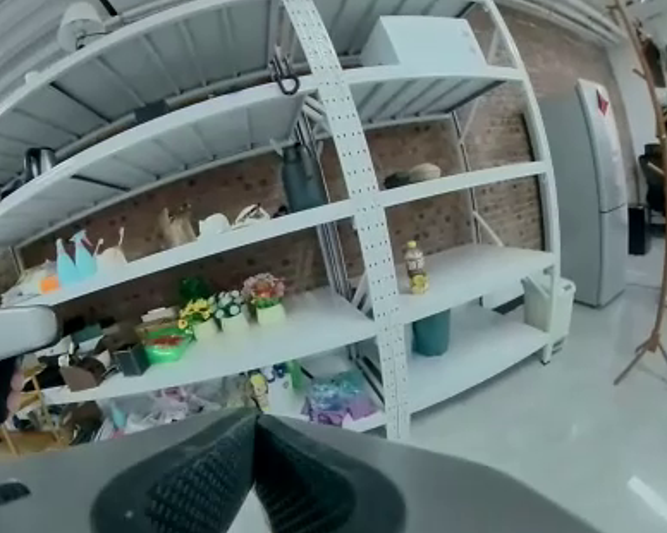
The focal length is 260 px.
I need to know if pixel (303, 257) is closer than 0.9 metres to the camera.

No

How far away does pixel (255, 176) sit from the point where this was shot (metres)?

1.36 metres

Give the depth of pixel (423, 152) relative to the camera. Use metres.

1.63 metres

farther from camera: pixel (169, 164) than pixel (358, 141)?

Yes

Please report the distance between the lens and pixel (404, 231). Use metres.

1.66 metres

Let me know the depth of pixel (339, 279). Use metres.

1.48 metres

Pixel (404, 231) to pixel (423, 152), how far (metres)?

0.52 metres

